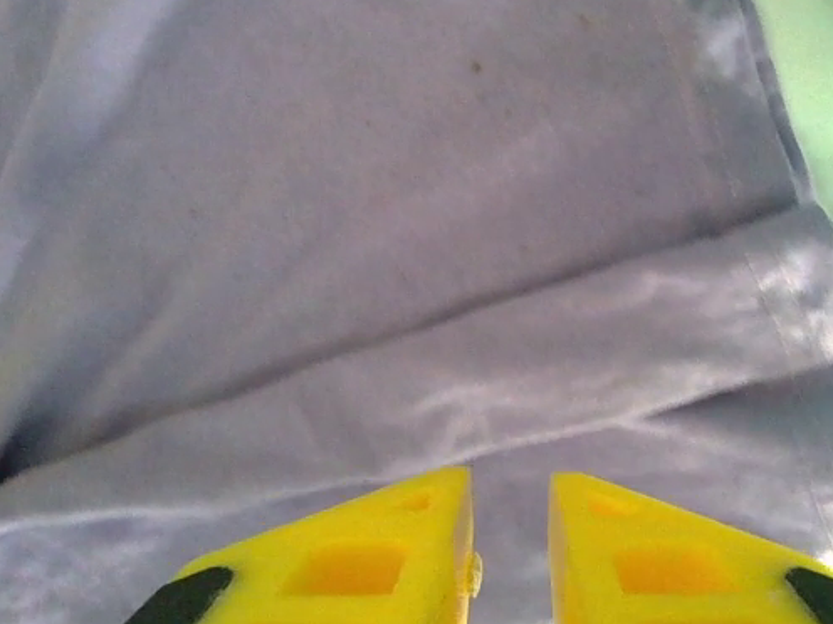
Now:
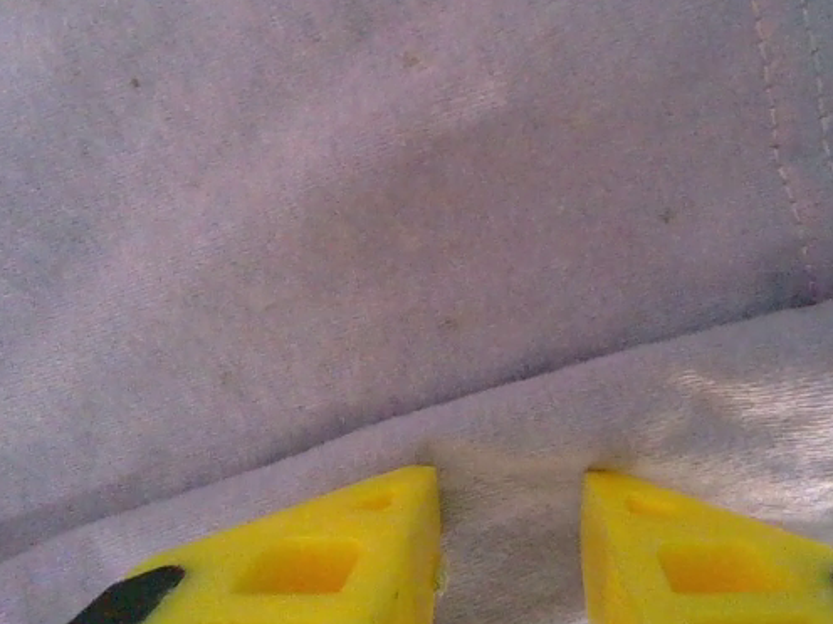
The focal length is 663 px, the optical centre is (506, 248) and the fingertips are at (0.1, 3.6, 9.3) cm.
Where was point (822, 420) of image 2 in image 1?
[717, 292]
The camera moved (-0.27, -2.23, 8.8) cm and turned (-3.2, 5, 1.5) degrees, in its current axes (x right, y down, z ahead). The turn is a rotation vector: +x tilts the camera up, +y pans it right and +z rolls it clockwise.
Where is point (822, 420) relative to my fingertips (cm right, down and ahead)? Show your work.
Match in image 1: (717, 292)
Lens distortion: small
With the camera's turn undone = (717, 292) rotated by (3.2, -5, -1.5) degrees = (655, 250)
Disparity in y = 250 - 420 = -170 px
Pixels from centre = 250 - 248 = 2 px
Depth = (focal length * move down - pixels from centre * move ahead) / disparity = (663 * (-2.23) - 2 * 8.8) / (-170) = (-1478.49 - 17.6) / (-170) = -1496.09 / (-170) = 8.8 cm
Right of the camera = (x - centre x) * depth / focal length = (822 - 506) * 8.8 / 663 = 4.2 cm
Down from the camera = (y - centre y) * depth / focal length = (420 - 248) * 8.8 / 663 = 2.3 cm
Offset = (right, down, depth) - fingertips = (4.2, 2.3, 8.8) - (0.1, 3.6, 9.3) = (4.1, -1.3, -0.5) cm
Is that point where the fingertips would close? maybe
